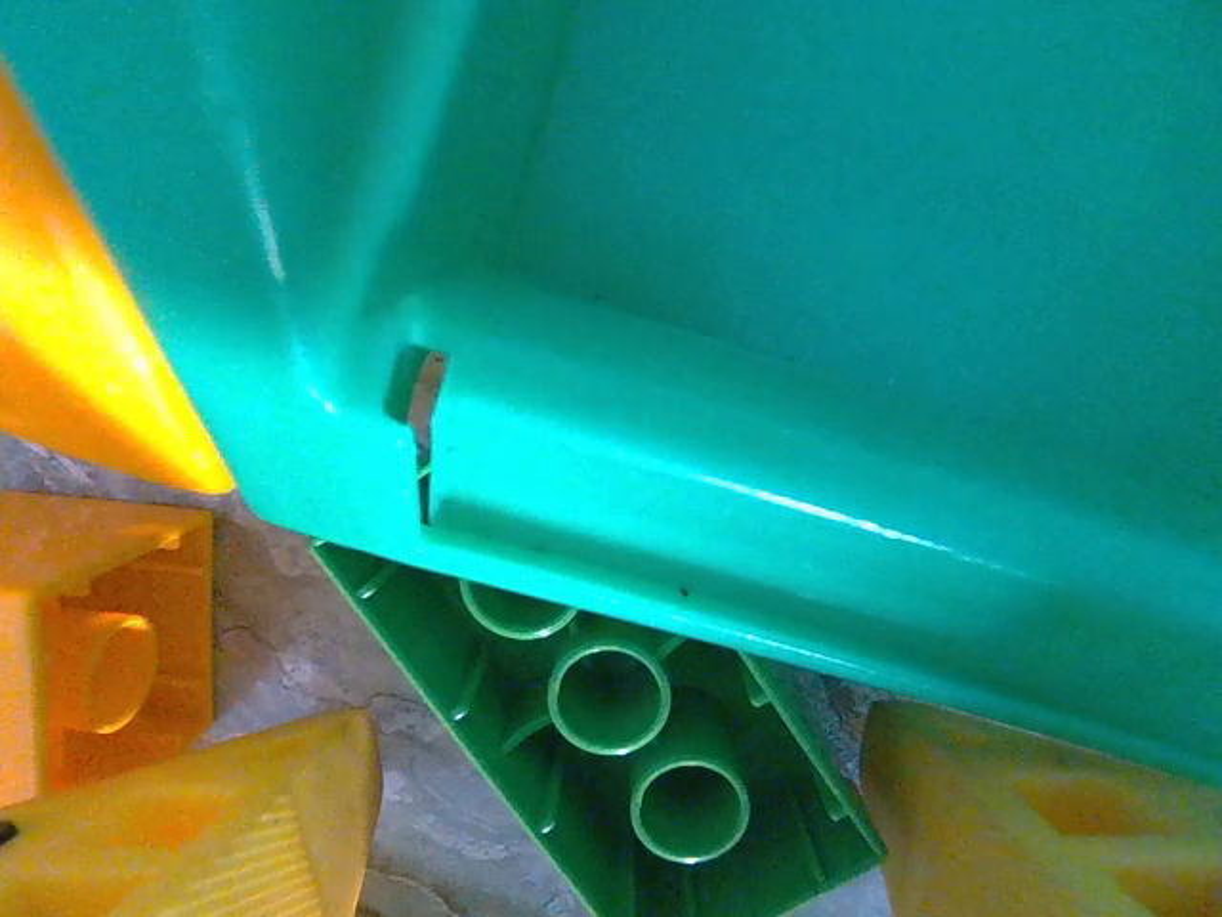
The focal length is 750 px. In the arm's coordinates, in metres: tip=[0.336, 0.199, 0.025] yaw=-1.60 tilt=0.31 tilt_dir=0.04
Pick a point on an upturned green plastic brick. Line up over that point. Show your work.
Upturned green plastic brick: at (611, 734)
Spot straight below the gripper: (622, 741)
Error right in the picture ≈ -0.001 m
Error up in the picture ≈ 0.007 m
Picture right, in the arm's axes = (cos(yaw), sin(yaw)) = (cos(-1.60), sin(-1.60)) = (-0.029, -1.000)
Picture up, in the arm's axes = (-sin(yaw), cos(yaw)) = (1.000, -0.029)
Move = error right * picture right + error up * picture up = -0.001 * (-0.029, -1.000) + 0.007 * (1.000, -0.029) = (0.007, 0.001) m
New position = tip + move = (0.336, 0.199) + (0.007, 0.001) = (0.343, 0.200) m
Distance to move = sqrt(0.007^2 + 0.001^2) = 0.007 m
Lined up before moving (within 0.02 m)? 0.007 < 0.02, so yes
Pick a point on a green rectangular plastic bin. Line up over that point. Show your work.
Green rectangular plastic bin: at (860, 287)
Spot straight below the gripper: (622, 741)
Error right in the picture ≈ 0.029 m
Error up in the picture ≈ 0.056 m
Picture right, in the arm's axes = (cos(yaw), sin(yaw)) = (cos(-1.60), sin(-1.60)) = (-0.029, -1.000)
Picture up, in the arm's axes = (-sin(yaw), cos(yaw)) = (1.000, -0.029)
Move = error right * picture right + error up * picture up = 0.029 * (-0.029, -1.000) + 0.056 * (1.000, -0.029) = (0.055, -0.031) m
New position = tip + move = (0.336, 0.199) + (0.055, -0.031) = (0.391, 0.168) m
Distance to move = sqrt(0.055^2 + (-0.031)^2) = 0.063 m
Lined up before moving (within 0.02 m)? 0.063 >= 0.02, so no
